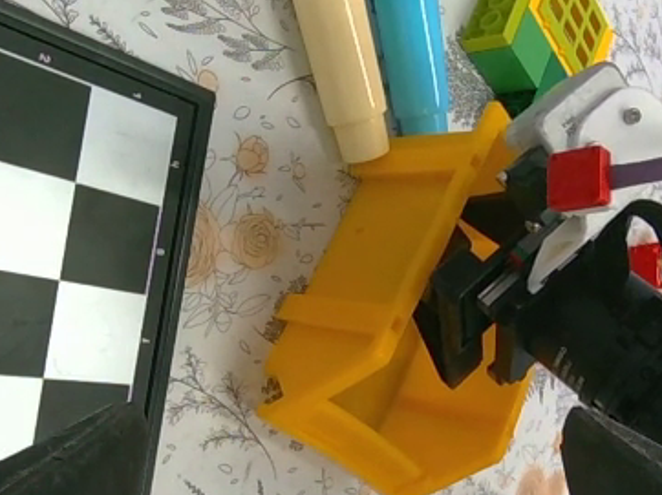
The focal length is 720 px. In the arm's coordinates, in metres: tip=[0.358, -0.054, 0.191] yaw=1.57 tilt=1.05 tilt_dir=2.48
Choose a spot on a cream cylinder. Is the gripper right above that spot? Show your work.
Cream cylinder: pixel (330, 21)
Where the gripper would land: (36, 349)
Gap right in the image ≈ 0.136 m
Gap up in the image ≈ 0.140 m
Image right, in the arm's axes = (cos(yaw), sin(yaw)) = (cos(1.57), sin(1.57)) = (0.001, 1.000)
Image up, in the arm's axes = (-sin(yaw), cos(yaw)) = (-1.000, 0.001)
Move = gap right × image right + gap up × image up = 0.136 × (0.001, 1.000) + 0.140 × (-1.000, 0.001) = (-0.140, 0.136) m
Goal = tip + move = (0.358, -0.054) + (-0.140, 0.136) = (0.218, 0.082) m
Distance to move = √((-0.140)² + 0.136²) = 0.195 m
Lined up (within 0.02 m)? 0.195 ≥ 0.02, so no
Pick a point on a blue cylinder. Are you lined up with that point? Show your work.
Blue cylinder: pixel (403, 0)
Where the gripper would land: (36, 349)
Gap right in the image ≈ 0.185 m
Gap up in the image ≈ 0.161 m
Image right, in the arm's axes = (cos(yaw), sin(yaw)) = (cos(1.57), sin(1.57)) = (0.001, 1.000)
Image up, in the arm's axes = (-sin(yaw), cos(yaw)) = (-1.000, 0.001)
Move = gap right × image right + gap up × image up = 0.185 × (0.001, 1.000) + 0.161 × (-1.000, 0.001) = (-0.161, 0.185) m
Goal = tip + move = (0.358, -0.054) + (-0.161, 0.185) = (0.197, 0.131) m
Distance to move = √((-0.161)² + 0.185²) = 0.245 m
Lined up (within 0.02 m)? 0.245 ≥ 0.02, so no
